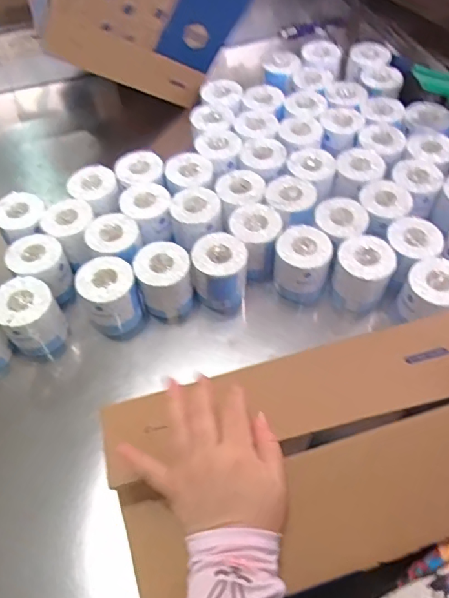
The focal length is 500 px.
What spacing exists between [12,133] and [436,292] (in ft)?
4.130

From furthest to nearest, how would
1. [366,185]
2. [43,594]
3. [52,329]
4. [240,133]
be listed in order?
[240,133] → [366,185] → [52,329] → [43,594]

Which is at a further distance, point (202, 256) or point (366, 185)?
point (366, 185)

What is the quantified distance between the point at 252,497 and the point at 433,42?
1577mm

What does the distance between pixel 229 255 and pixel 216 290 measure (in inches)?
2.75

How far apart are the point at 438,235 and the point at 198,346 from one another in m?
0.482

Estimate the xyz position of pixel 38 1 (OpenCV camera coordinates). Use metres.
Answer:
(-0.421, -0.672, 1.134)

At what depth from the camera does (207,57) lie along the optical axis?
1.261 m

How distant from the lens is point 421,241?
896 mm

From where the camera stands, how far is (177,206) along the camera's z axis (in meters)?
0.952

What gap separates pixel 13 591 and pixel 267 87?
3.784 feet

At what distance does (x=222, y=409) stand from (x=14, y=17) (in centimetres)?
186.5

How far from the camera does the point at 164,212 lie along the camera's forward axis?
37.43 inches

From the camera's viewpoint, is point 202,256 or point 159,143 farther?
point 159,143

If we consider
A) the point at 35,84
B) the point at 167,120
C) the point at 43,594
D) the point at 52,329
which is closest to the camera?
the point at 43,594

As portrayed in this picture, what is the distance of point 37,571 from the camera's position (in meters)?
0.749

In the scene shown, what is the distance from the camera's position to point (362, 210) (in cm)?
95.0

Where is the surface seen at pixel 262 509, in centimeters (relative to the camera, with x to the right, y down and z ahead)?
(2.9, 16.2, 37.6)

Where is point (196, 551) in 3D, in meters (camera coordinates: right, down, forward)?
(-0.021, 0.189, 0.366)

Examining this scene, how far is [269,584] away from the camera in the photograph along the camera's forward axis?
34.6cm

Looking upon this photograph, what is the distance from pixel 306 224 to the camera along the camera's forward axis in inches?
36.67

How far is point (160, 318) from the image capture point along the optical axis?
3.066 feet

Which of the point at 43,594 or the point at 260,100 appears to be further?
the point at 260,100
